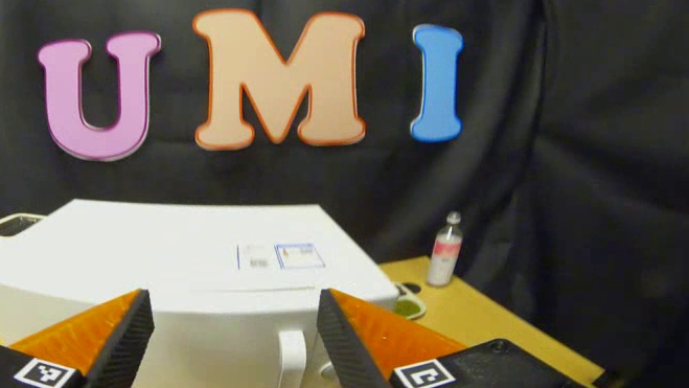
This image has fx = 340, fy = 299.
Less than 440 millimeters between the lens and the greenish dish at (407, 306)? nope
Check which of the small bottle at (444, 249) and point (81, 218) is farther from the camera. small bottle at (444, 249)
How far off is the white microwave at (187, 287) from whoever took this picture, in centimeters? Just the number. 25.0
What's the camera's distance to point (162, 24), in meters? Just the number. 0.515
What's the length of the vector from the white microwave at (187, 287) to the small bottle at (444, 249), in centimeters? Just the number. 55.7
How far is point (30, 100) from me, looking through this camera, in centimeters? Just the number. 46.2
